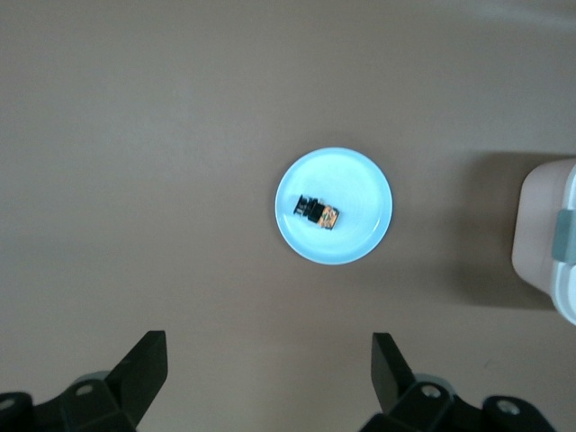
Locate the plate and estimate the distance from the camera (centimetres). (356, 193), 56.5 cm
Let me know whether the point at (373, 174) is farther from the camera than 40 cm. yes
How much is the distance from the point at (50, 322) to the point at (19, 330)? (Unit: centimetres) Estimated: 6.0 cm.
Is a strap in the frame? no
